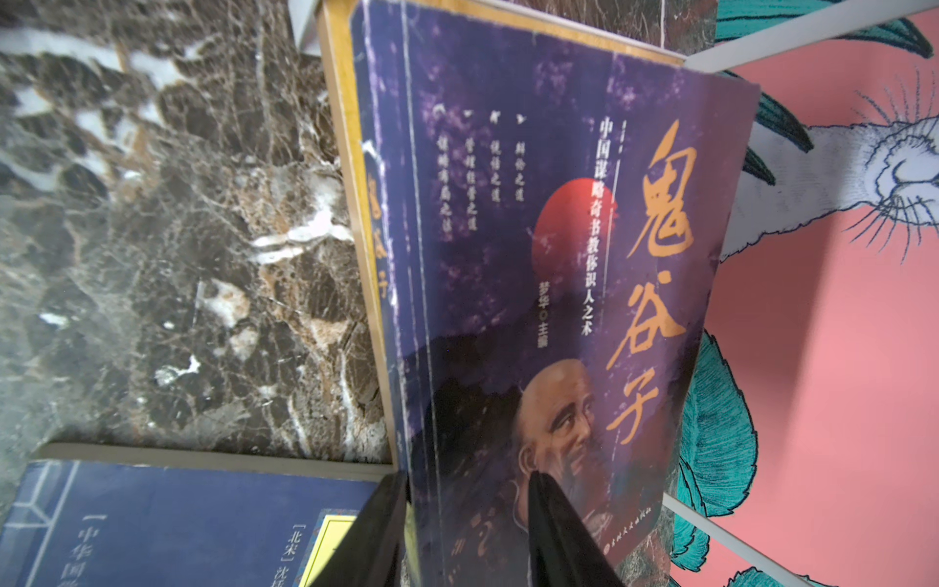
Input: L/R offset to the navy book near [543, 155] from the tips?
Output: right 23 millimeters
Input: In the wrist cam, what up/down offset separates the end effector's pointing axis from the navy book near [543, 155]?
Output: up 81 millimeters
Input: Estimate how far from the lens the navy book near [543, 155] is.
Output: 93 millimeters
